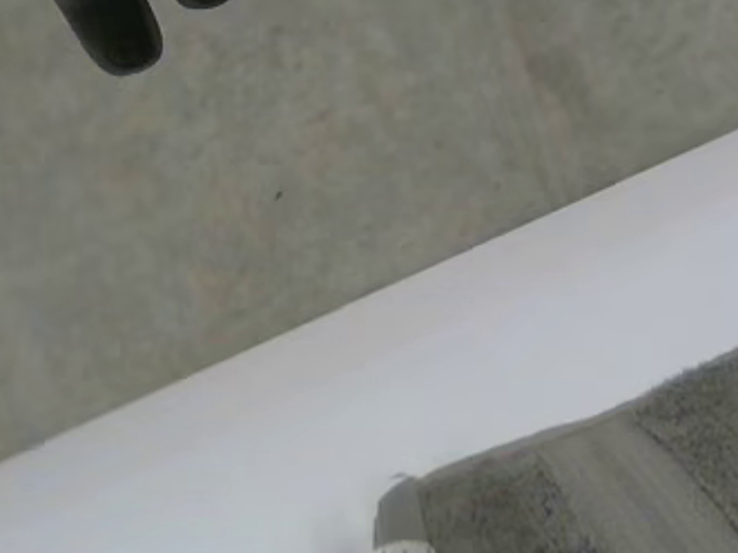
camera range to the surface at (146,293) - 67.8 centimeters
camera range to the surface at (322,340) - 64.1 centimeters
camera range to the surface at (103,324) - 67.9 centimeters
